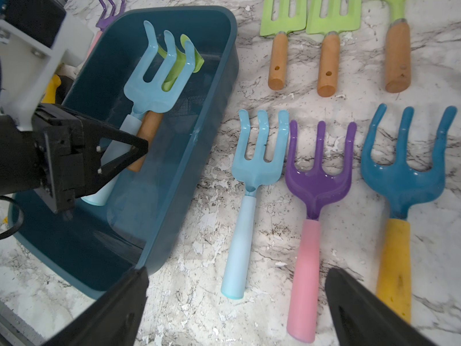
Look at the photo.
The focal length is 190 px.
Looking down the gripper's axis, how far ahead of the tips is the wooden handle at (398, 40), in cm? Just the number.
20.5
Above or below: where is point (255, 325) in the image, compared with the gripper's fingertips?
Below
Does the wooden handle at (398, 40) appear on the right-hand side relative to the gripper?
Yep
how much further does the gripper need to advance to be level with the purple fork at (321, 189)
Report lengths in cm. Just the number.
12.2
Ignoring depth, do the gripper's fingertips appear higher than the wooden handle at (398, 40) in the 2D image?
Nope
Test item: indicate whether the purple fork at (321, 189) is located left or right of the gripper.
right
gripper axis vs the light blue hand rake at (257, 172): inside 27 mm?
Nope
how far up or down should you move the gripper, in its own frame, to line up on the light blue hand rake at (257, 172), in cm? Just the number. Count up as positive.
-2.2
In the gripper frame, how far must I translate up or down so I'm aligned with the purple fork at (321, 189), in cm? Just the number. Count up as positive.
-2.4
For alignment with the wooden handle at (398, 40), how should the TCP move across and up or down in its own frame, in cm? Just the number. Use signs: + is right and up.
[19.3, 11.5]
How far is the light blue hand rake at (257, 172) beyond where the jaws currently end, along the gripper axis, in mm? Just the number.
156
